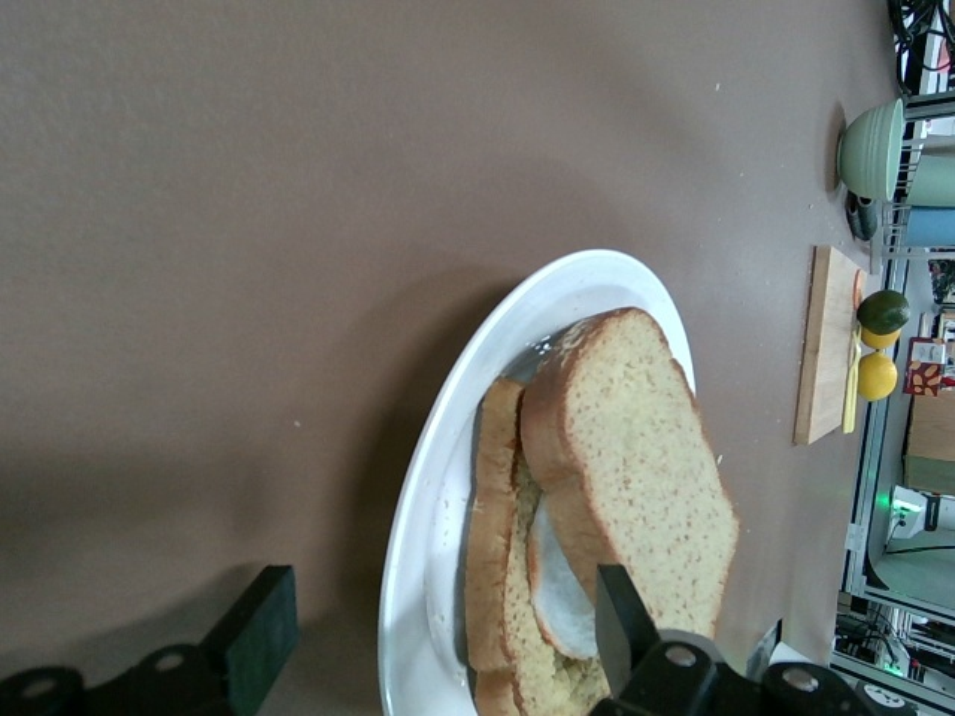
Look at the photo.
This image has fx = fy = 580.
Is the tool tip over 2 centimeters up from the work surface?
yep
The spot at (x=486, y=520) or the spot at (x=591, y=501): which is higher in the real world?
the spot at (x=591, y=501)
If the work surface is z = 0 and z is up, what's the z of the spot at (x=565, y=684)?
around 3.5 centimeters
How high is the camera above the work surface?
around 14.5 centimeters
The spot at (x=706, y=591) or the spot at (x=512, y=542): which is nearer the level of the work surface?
the spot at (x=512, y=542)
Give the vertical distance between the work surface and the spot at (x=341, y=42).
around 0.0 centimeters
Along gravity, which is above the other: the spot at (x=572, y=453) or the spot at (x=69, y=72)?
the spot at (x=572, y=453)
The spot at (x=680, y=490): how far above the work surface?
around 6.0 centimeters
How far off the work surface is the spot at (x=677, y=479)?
around 5.8 centimeters
